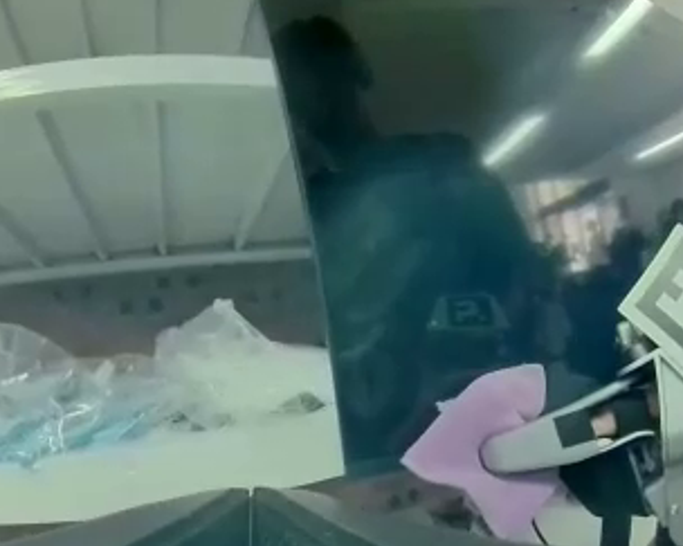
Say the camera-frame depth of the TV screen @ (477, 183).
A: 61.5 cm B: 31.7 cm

B

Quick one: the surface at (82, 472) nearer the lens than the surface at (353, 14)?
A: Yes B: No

A

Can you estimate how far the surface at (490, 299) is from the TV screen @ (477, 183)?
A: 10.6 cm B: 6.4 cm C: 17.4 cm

A

